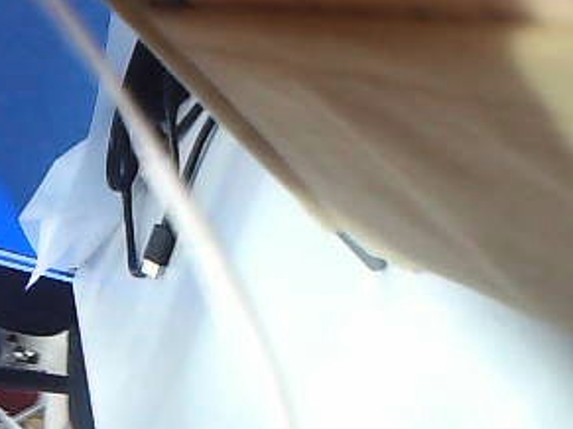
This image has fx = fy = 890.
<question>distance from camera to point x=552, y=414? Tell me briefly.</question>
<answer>15.8 cm, roughly.</answer>
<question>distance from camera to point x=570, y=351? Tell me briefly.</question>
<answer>15.9 cm, roughly.</answer>
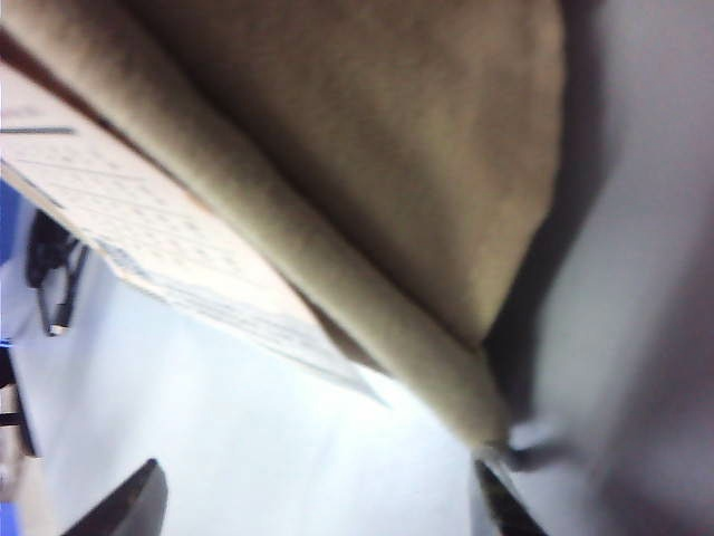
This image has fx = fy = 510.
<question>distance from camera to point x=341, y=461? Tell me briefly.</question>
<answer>15.8 cm, roughly.</answer>
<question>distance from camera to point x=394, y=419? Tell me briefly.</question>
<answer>14.7 cm, roughly.</answer>
